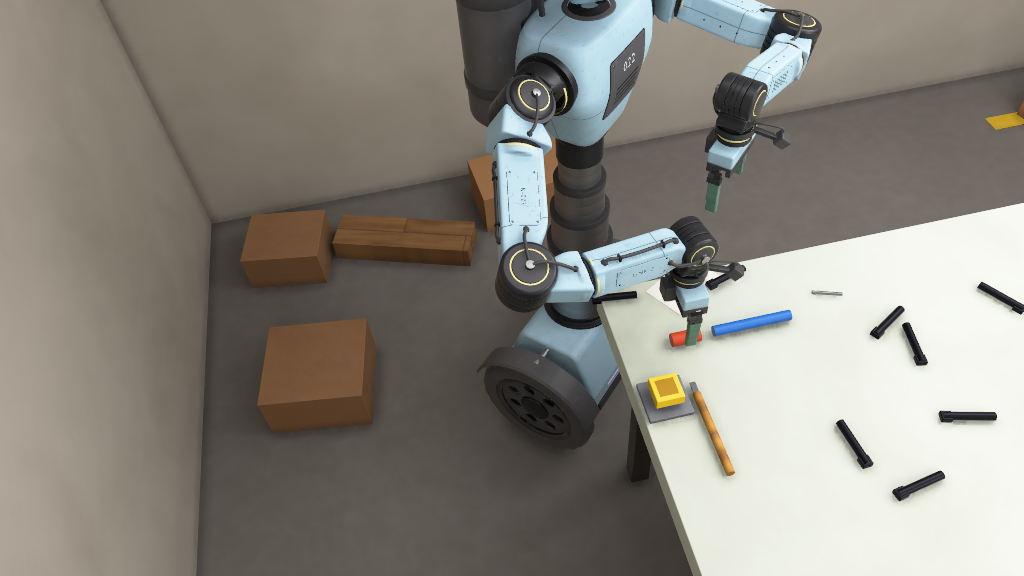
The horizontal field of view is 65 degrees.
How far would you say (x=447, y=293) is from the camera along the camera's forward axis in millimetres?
2730

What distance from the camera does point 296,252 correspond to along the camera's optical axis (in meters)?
2.706

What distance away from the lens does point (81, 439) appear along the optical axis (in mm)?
1682

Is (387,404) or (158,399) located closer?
(158,399)

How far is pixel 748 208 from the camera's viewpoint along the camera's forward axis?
2.890 metres

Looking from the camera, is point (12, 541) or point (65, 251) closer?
point (12, 541)

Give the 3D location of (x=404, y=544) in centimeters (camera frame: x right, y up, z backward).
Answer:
(-28.8, -68.8, -217.6)

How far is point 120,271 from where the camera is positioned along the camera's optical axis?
6.792ft

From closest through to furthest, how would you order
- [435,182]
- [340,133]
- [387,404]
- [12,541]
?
1. [12,541]
2. [387,404]
3. [340,133]
4. [435,182]

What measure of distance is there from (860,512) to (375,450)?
140.6cm

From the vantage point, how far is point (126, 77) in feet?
7.935

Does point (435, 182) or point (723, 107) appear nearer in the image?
point (723, 107)

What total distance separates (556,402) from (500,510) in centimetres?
36.4

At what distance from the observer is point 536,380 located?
206.7 cm

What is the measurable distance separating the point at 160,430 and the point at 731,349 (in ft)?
4.818

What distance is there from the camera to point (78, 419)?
5.535ft

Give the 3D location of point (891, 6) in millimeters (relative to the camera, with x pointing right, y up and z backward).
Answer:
(1370, 1016, -2930)

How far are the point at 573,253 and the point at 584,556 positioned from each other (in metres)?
1.105

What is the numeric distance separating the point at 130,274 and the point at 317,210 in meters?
0.803

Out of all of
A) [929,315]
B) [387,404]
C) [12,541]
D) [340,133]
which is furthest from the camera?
[340,133]

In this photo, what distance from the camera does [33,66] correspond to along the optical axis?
1.815 m

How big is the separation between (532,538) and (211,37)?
1761 millimetres

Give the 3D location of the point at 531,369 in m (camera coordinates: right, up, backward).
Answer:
(0.050, -0.209, -2.080)
